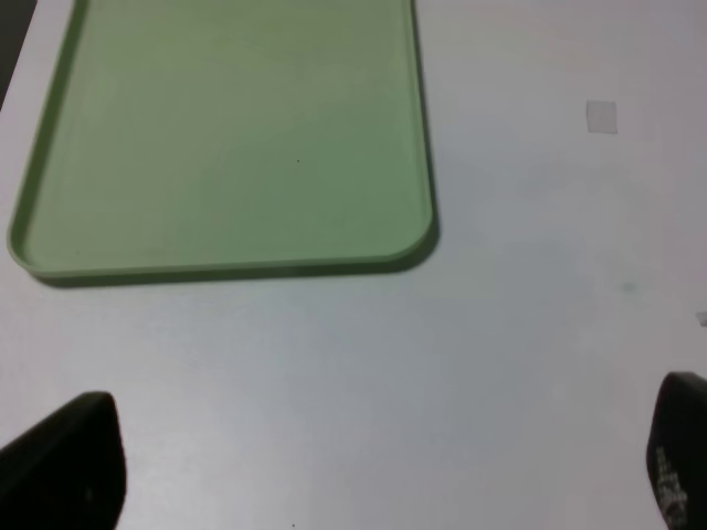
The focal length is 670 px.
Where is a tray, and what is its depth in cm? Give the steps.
Position in the image: (222, 133)
Edge pixels: (35, 142), (425, 142)
Apparent size = 425 - 35 = 390 px
Physical size: about 27.6 cm
Distance = focal length * physical size / apparent size = 670 * 27.6 / 390 = 47.4 cm
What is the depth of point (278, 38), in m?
0.53
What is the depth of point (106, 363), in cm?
39.3
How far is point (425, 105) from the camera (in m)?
0.49
